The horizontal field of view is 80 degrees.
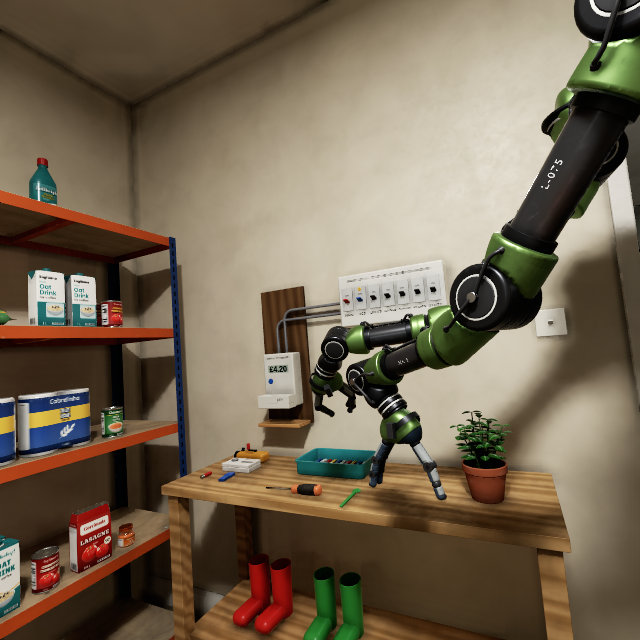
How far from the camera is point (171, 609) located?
187.6 cm

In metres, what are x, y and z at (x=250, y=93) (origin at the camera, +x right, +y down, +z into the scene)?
(-0.332, -1.082, 1.808)

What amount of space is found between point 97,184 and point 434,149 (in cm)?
168.4

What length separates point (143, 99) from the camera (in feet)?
7.071

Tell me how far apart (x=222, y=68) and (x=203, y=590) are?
8.413ft

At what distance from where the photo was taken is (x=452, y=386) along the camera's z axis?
1.349m

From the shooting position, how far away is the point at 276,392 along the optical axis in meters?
1.588

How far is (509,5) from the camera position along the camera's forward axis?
4.292 ft

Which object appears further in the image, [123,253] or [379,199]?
[123,253]

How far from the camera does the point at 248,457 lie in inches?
61.25

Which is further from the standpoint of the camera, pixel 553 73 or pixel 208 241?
pixel 208 241

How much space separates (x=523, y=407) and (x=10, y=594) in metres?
1.673

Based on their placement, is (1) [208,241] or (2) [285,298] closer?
(2) [285,298]

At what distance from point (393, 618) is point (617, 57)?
5.290 feet

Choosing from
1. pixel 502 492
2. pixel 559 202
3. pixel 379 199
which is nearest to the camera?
pixel 559 202

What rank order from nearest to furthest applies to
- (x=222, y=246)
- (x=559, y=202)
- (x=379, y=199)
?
(x=559, y=202), (x=379, y=199), (x=222, y=246)

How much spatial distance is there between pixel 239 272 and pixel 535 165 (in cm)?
125.8

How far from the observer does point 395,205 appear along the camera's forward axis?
146.7 cm

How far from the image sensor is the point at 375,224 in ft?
4.924

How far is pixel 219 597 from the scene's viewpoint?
1.775 m

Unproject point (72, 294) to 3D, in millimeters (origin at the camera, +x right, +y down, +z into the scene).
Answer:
(-895, -92, 1369)

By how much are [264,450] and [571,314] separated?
1.307 metres

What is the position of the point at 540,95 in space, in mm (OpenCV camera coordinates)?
(732, -745, 1256)
